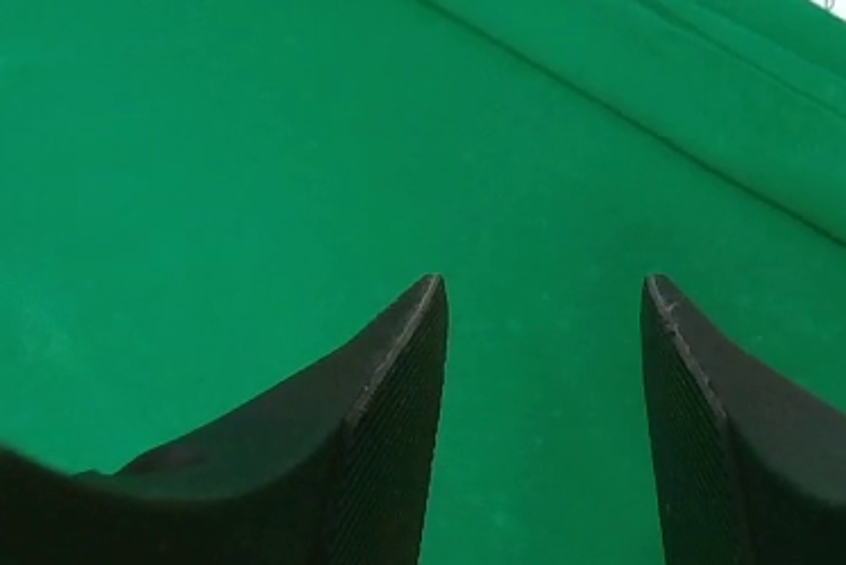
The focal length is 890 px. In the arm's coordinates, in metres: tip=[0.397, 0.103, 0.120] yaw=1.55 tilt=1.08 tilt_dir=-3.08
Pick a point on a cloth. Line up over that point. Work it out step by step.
Cloth: at (227, 35)
Where the gripper would land: (601, 324)
Offset right in the picture ≈ -0.118 m
Offset up in the picture ≈ 0.092 m
Picture right, in the arm's axes = (cos(yaw), sin(yaw)) = (cos(1.55), sin(1.55)) = (0.021, 1.000)
Picture up, in the arm's axes = (-sin(yaw), cos(yaw)) = (-1.000, 0.021)
Move = offset right * picture right + offset up * picture up = -0.118 * (0.021, 1.000) + 0.092 * (-1.000, 0.021) = (-0.094, -0.116) m
New position = tip + move = (0.397, 0.103) + (-0.094, -0.116) = (0.303, -0.013) m
Distance to move = sqrt((-0.094)^2 + (-0.116)^2) = 0.149 m
Lined up to begin with (within 0.02 m)? 0.149 >= 0.02, so no
